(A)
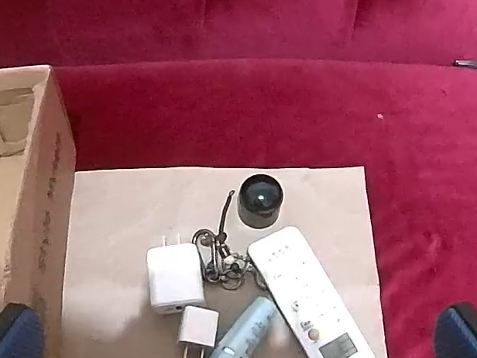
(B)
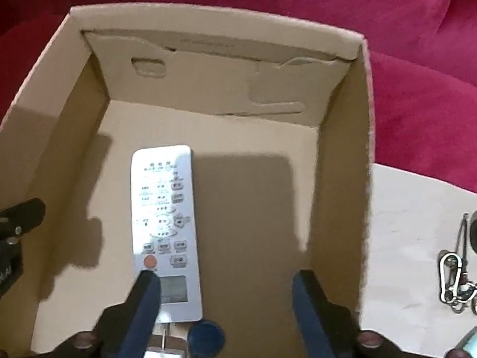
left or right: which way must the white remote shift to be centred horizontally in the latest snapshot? right
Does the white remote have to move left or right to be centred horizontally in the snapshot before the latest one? left
